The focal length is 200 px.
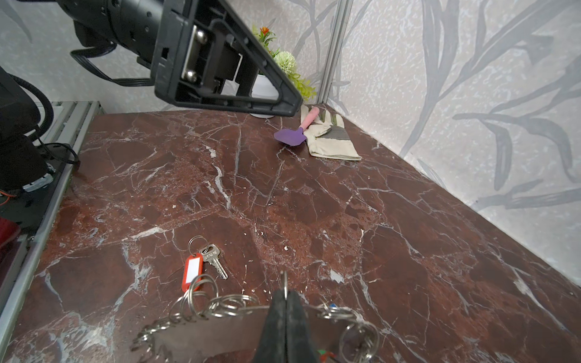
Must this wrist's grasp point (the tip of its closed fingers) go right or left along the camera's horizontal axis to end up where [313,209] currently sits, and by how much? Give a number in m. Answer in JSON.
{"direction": "right", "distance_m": 0.056}

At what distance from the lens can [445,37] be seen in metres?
0.46

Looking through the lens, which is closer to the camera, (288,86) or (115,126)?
(288,86)

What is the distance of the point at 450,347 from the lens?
0.24 m

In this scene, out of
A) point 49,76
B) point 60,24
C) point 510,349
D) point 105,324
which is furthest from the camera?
point 49,76

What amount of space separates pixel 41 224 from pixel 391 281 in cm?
48.2

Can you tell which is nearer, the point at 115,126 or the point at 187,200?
the point at 187,200

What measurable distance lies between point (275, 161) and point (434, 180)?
0.42 m

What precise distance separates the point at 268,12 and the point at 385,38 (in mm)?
345

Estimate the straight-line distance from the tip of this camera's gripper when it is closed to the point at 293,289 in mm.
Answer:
191

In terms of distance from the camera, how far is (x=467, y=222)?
1.320 feet

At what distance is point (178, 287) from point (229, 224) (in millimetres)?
103

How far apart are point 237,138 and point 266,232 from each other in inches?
10.73

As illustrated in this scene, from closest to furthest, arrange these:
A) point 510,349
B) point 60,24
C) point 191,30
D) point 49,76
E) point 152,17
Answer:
1. point 191,30
2. point 152,17
3. point 510,349
4. point 60,24
5. point 49,76

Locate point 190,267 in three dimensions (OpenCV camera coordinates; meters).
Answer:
(-0.118, 0.100, 0.260)

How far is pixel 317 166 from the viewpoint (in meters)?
0.47

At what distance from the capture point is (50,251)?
254mm

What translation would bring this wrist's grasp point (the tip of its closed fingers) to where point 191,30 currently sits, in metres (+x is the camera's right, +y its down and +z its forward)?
(-0.050, -0.131, 0.021)

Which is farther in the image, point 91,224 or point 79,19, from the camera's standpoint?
point 91,224

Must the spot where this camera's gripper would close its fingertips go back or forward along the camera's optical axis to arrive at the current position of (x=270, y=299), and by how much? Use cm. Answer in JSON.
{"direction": "forward", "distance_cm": 15.5}

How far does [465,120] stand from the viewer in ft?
1.50

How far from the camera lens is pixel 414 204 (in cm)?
42.0

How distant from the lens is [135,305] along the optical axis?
0.23 metres

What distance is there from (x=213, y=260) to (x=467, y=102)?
1.938 ft

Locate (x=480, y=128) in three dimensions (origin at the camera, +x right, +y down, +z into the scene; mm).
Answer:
(424, -109, 437)

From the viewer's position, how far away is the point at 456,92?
0.46m

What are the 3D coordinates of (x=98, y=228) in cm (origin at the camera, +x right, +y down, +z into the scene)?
(-25.7, 5.9, 28.5)
